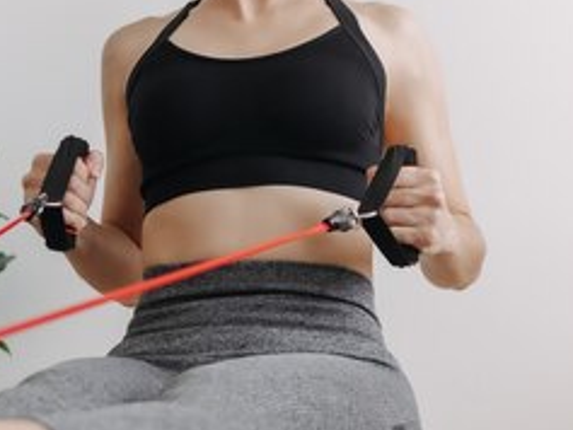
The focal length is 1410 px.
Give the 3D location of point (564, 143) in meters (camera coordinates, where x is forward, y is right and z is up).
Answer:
(2.64, 0.52, 0.13)

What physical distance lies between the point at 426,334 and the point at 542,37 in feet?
1.98

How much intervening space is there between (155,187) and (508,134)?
109 cm

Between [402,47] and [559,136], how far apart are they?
880 mm

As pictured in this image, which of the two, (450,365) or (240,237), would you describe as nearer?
(240,237)

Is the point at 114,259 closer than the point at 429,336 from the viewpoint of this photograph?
Yes

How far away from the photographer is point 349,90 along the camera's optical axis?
1.69m

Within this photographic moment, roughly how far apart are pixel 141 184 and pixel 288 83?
257 millimetres

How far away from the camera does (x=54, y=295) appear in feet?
9.36

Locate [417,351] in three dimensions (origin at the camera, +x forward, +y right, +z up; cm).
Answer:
(266, 24, -26)

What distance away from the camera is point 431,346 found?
8.71 feet

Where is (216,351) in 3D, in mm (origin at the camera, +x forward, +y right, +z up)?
(1495, -75, -145)

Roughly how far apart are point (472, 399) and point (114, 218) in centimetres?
95

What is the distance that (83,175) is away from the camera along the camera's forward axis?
1.63m

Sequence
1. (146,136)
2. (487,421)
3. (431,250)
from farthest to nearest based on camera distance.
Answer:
1. (487,421)
2. (146,136)
3. (431,250)

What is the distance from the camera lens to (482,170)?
8.75 feet

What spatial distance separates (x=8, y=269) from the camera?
2.86 m

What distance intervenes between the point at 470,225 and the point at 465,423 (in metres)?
0.94

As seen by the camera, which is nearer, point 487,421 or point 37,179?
point 37,179

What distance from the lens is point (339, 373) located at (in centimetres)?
133

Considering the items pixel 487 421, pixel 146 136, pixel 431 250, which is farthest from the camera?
pixel 487 421

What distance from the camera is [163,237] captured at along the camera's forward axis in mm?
1693

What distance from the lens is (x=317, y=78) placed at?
168 centimetres
